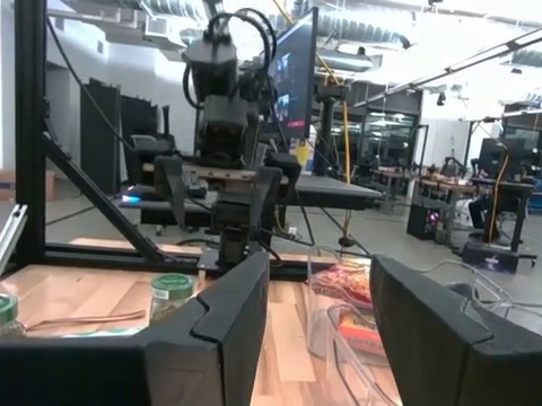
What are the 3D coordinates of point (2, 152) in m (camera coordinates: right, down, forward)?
(-2.861, -0.538, 4.059)

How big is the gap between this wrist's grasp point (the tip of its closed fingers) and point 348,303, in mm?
363

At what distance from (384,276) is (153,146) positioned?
1.226 feet

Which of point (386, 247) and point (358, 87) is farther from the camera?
point (358, 87)

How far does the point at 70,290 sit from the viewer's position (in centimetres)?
56.3

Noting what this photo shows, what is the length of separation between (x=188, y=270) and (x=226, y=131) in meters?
0.332

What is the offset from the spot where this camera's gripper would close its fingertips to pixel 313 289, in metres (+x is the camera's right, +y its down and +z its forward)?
(0.040, 0.096, 0.375)

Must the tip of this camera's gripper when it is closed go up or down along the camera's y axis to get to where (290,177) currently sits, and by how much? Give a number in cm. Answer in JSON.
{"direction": "up", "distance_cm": 5.2}

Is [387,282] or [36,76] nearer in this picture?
[387,282]

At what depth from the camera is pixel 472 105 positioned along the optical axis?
466.0cm

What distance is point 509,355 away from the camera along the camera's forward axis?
5.0 cm

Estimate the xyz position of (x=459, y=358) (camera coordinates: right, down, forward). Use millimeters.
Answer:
(32, 26, 60)

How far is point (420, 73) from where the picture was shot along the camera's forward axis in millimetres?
4566

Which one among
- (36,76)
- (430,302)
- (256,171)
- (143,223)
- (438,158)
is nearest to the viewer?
(430,302)

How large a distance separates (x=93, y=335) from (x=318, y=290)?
27.9 centimetres

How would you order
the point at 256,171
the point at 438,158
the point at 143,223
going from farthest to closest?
the point at 438,158, the point at 143,223, the point at 256,171

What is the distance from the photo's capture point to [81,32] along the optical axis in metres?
4.297

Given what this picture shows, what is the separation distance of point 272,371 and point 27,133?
0.531 metres

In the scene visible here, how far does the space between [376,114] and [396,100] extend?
12.91 inches

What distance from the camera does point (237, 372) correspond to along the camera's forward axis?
0.239 feet

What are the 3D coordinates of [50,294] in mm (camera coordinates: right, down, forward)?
(-319, 133, 546)

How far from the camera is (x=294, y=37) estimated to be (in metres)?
1.115

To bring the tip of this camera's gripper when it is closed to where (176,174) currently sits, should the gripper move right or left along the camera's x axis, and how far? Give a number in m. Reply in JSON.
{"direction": "left", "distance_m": 0.120}

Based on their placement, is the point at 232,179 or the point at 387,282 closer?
the point at 387,282

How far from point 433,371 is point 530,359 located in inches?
1.06

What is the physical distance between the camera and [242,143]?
0.434 m

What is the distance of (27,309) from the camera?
1.638 feet
